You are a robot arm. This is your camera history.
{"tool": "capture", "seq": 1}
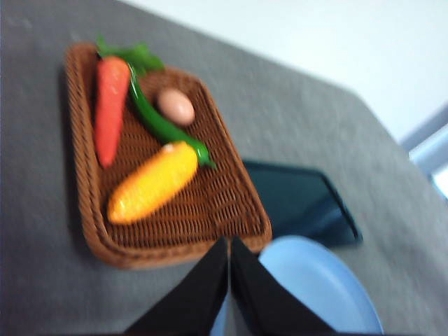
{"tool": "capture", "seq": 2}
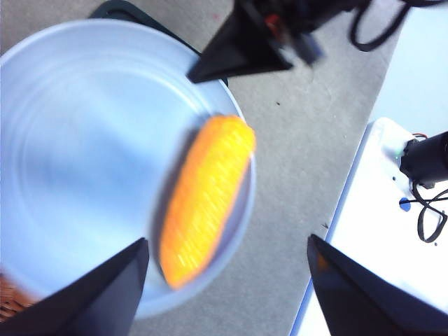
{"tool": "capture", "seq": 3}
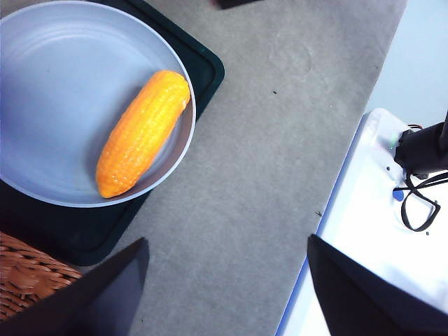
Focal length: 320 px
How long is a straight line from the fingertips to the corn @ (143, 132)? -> Approx. 7.8in
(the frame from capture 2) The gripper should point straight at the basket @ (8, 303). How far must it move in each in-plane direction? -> Left by 6.2in / down by 3.8in
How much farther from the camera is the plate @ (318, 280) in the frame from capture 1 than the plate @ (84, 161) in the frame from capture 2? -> 8.0in
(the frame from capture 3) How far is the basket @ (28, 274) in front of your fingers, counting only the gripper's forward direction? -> Approx. 3.7in
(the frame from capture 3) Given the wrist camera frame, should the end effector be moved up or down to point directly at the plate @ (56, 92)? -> Up
